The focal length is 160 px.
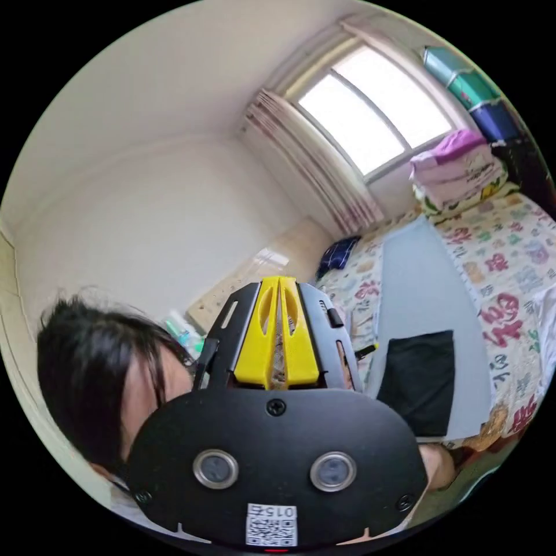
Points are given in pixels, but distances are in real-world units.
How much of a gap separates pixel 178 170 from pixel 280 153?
1861mm

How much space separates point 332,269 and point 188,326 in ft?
6.837

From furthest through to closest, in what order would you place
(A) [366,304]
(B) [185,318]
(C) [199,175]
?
1. (C) [199,175]
2. (B) [185,318]
3. (A) [366,304]

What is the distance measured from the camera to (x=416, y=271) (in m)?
1.062

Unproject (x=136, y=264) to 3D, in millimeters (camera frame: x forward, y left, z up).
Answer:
(1499, 1594, 208)

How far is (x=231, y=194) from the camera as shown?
7.738 feet

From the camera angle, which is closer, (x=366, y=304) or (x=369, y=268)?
(x=366, y=304)

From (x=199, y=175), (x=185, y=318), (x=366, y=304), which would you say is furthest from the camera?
(x=199, y=175)

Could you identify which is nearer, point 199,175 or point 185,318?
point 185,318

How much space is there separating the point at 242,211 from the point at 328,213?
5.111ft

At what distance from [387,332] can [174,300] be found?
200.6 cm

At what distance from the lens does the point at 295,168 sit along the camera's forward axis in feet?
8.533

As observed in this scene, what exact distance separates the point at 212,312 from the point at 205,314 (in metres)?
0.080

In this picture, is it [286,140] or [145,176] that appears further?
[286,140]

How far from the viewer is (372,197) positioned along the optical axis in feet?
7.051

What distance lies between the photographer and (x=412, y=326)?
765mm

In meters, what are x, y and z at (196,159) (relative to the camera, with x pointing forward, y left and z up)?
(2.172, 1.347, 2.128)

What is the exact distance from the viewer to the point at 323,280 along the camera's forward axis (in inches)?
92.38

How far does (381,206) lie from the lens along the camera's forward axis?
2.219 m

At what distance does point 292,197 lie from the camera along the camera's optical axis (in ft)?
10.098

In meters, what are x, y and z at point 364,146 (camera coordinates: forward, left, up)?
(1.951, -1.511, 2.295)

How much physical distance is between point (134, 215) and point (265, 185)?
2259 millimetres

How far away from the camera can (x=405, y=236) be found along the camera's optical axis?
1.588m
